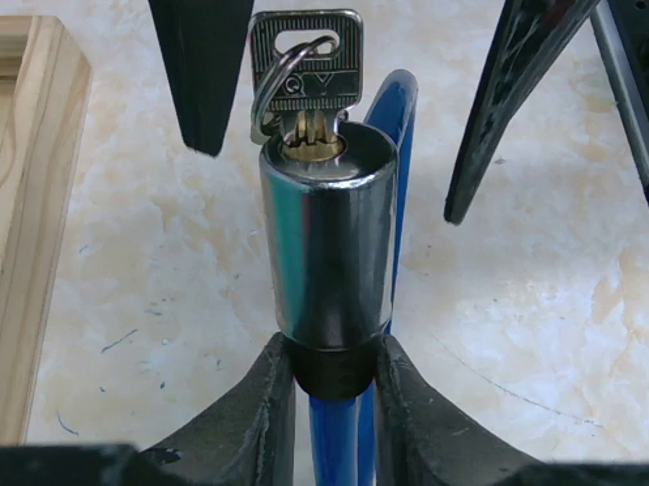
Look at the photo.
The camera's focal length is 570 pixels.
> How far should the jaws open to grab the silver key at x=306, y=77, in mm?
17
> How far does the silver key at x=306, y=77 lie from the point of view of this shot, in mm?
91
